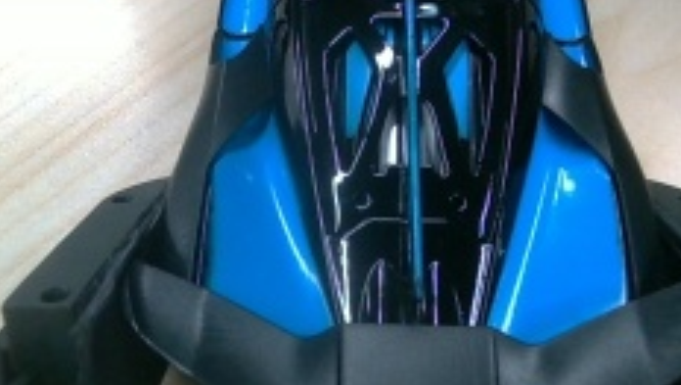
closer: pixel 121,339 or pixel 230,39 - pixel 121,339
est. distance the car at 403,121 to pixel 130,216 - 37 mm
direct distance pixel 400,69–pixel 638,365 - 43 mm
depth to the car at 403,121 - 78 mm
pixel 130,216 camera distance - 81 mm
